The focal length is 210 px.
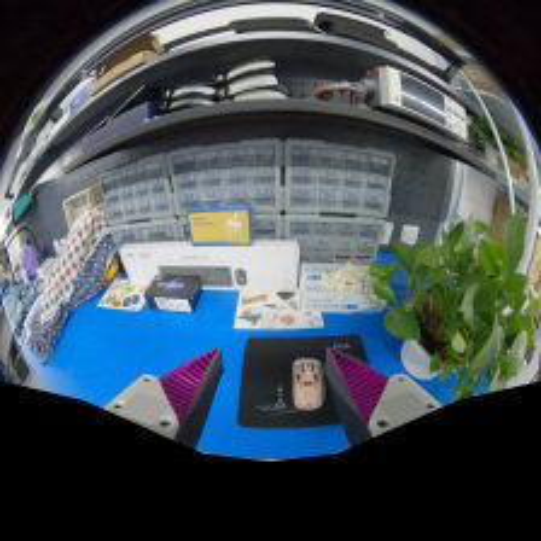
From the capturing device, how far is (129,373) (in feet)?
1.144

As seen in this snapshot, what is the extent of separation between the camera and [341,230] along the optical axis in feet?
1.779

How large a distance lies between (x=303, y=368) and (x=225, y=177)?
458 mm

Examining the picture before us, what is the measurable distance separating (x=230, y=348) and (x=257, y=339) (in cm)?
6.2

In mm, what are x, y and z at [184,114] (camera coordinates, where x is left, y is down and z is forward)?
(147, -265, 263)

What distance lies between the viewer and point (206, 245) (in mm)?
506

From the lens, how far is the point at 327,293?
0.473 metres

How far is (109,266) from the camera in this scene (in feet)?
1.963

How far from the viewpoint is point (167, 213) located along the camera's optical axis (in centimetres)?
53.0

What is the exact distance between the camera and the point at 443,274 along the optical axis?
293 mm

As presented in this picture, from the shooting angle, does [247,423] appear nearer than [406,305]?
Yes

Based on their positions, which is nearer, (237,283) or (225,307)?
(225,307)

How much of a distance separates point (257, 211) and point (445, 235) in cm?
44.4

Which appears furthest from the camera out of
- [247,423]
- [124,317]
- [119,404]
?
[124,317]

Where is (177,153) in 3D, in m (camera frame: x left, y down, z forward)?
(0.231, -0.287, 0.426)

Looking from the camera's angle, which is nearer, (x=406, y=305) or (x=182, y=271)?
(x=406, y=305)

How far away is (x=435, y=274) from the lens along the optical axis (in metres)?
0.304

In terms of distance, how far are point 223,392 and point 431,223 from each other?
913 millimetres

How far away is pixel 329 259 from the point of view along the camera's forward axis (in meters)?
0.595

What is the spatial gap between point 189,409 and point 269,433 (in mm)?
289

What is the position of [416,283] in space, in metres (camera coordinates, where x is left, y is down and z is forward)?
(-0.229, 0.022, 0.275)

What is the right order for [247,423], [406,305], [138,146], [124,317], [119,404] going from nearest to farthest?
[119,404] < [247,423] < [406,305] < [124,317] < [138,146]

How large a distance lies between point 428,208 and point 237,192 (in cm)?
71.5
